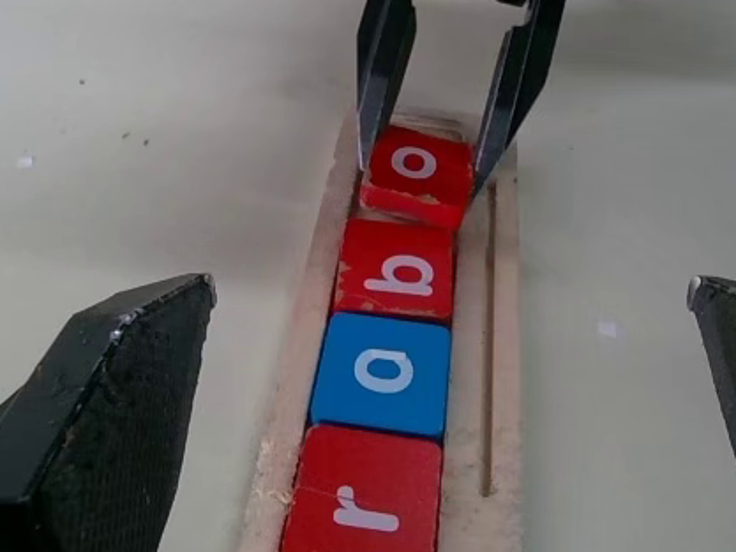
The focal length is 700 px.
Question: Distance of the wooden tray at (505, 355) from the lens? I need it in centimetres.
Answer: 17.9

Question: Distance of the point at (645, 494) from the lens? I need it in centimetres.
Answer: 16.2

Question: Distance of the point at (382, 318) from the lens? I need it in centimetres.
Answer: 18.1

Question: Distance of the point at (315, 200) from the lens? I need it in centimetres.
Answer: 21.2

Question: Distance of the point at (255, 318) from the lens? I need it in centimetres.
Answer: 18.3

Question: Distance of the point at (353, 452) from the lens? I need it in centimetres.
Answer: 15.6

